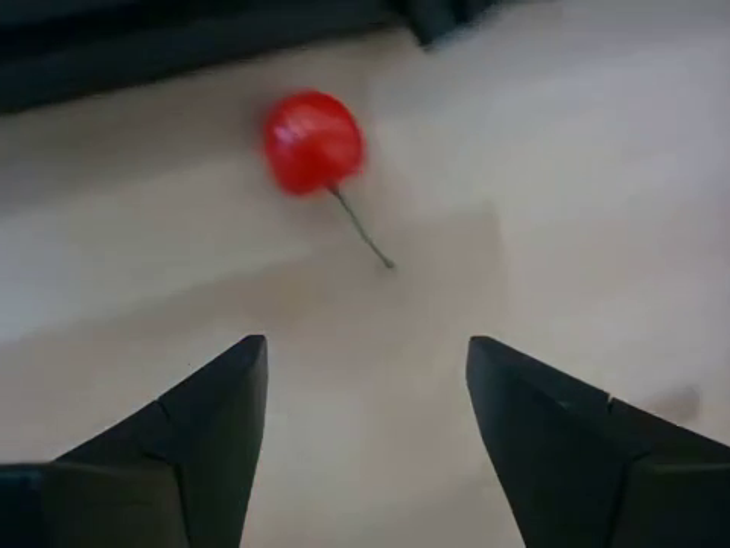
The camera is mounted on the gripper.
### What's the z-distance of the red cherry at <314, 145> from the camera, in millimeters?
around 117 mm

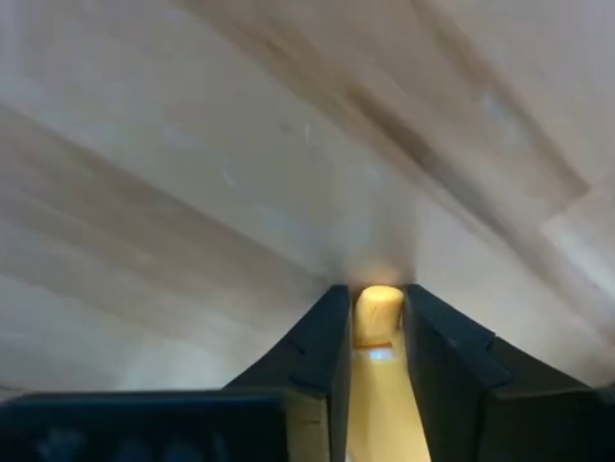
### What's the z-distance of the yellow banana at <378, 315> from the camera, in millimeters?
around 109 mm

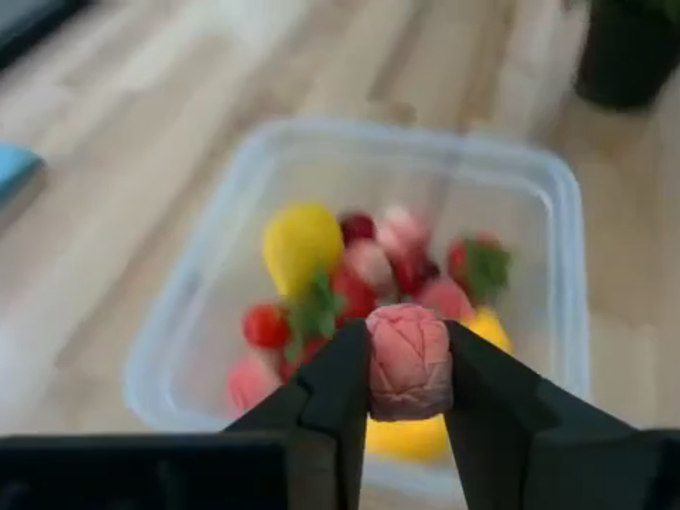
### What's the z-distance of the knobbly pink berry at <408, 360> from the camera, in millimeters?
around 90 mm

